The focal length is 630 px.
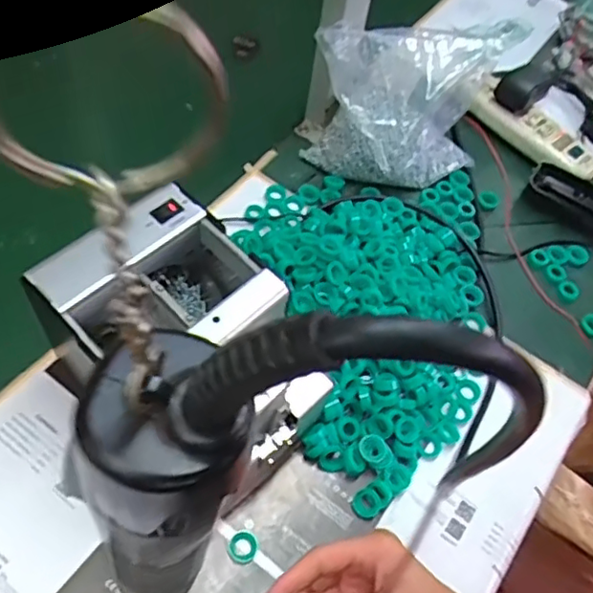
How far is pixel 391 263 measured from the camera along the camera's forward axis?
0.589 metres

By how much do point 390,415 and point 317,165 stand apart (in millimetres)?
279

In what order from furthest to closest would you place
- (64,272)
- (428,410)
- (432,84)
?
(432,84), (428,410), (64,272)

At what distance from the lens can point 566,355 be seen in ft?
1.958

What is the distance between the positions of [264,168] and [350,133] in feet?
0.321

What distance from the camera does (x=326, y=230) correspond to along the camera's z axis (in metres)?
0.597

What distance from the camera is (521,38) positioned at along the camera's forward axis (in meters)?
0.818

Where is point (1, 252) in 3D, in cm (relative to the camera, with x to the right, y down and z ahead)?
(-28.3, -4.2, 60.5)

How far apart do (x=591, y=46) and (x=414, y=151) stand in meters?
0.367

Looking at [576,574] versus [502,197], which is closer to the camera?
[502,197]

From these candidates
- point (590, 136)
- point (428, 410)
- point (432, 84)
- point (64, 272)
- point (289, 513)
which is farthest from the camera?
point (590, 136)

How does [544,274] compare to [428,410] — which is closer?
[428,410]

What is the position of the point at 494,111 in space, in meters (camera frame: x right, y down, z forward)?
(0.219, -0.204, 0.694)

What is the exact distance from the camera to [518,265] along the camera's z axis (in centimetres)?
59.6

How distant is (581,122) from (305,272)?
0.416m

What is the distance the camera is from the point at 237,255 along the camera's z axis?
437mm

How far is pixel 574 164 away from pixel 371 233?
0.801 ft

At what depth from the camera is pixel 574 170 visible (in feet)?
2.163

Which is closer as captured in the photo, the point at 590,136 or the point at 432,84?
the point at 432,84

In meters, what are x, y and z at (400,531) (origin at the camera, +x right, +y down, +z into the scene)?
(0.083, 0.187, 0.502)

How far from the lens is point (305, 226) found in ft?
2.002

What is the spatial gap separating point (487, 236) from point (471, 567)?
12.45 inches

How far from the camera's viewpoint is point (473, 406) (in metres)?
0.549
